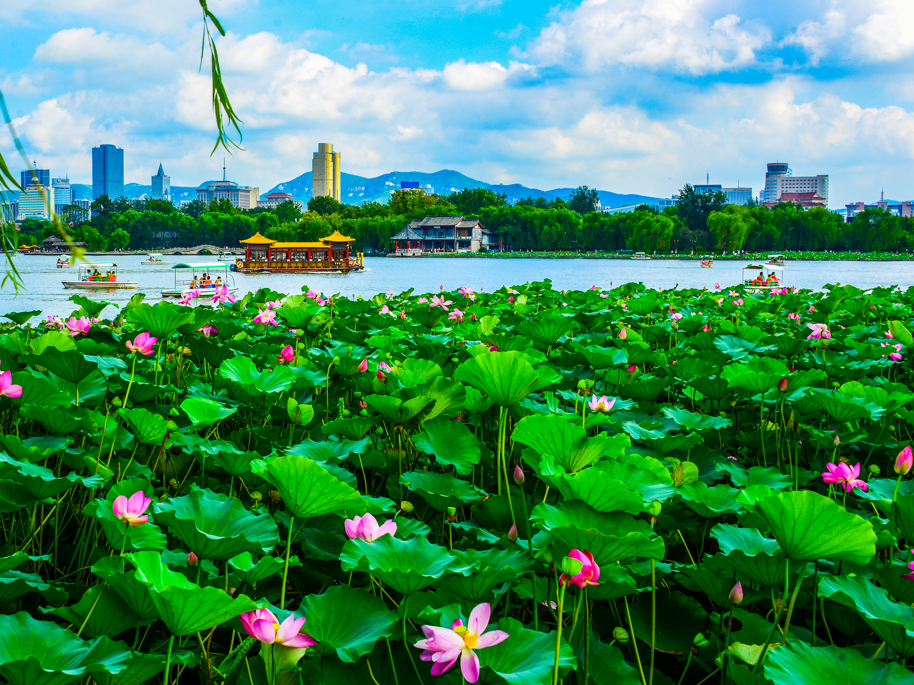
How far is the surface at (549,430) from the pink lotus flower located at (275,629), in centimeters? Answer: 103.1 centimeters
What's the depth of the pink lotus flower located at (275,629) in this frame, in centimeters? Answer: 254.2 centimeters
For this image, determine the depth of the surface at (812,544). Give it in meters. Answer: 2.605 meters
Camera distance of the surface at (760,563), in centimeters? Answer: 264.2 centimeters
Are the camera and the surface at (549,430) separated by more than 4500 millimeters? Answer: no
